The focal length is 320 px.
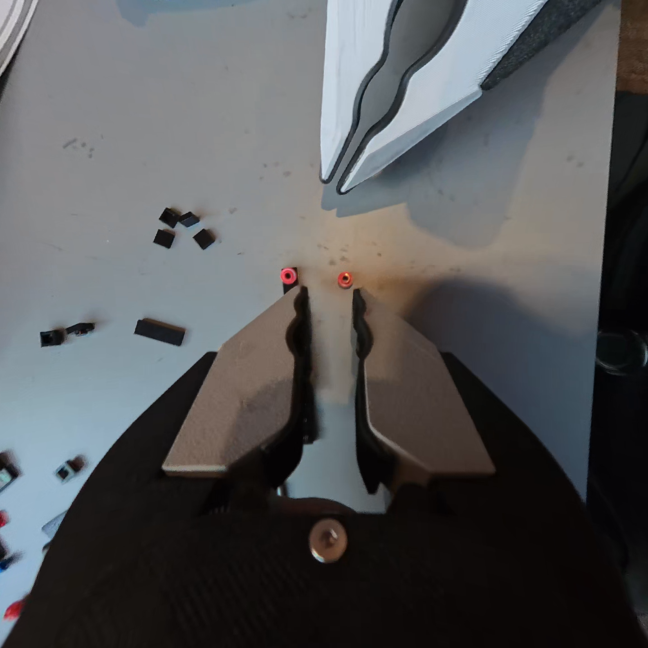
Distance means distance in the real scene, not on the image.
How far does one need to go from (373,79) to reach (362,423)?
0.585 feet

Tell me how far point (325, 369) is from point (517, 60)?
0.14 meters

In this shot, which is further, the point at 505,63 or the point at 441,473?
the point at 505,63

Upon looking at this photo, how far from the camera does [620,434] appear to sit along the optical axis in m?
0.20

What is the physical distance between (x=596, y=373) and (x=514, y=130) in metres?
0.17

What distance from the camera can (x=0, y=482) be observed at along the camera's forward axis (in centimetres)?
16.3

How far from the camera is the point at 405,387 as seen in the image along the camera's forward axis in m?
0.08

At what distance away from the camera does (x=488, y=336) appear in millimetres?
155

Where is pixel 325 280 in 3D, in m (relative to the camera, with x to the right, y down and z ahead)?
(0.002, -0.022, 0.162)

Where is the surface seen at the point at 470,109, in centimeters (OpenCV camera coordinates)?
(7.7, -11.2, 16.1)

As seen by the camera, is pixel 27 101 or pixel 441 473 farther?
pixel 27 101

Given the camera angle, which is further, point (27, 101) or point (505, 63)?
point (27, 101)

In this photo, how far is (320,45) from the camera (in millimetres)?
167

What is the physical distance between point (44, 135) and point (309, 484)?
233 mm

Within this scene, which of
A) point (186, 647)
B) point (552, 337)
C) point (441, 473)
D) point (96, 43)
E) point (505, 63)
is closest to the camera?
point (186, 647)

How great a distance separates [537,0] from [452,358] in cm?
11.0

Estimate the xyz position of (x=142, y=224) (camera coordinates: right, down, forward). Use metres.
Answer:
(-0.095, -0.052, 0.169)

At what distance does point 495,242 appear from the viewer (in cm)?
15.7

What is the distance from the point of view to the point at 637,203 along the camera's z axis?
0.21 meters

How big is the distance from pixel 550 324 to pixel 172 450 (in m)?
0.17

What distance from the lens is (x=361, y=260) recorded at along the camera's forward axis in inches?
6.35

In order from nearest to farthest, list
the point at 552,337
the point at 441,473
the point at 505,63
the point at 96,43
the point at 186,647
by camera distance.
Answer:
the point at 186,647, the point at 441,473, the point at 505,63, the point at 552,337, the point at 96,43

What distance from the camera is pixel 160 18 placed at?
17.3cm
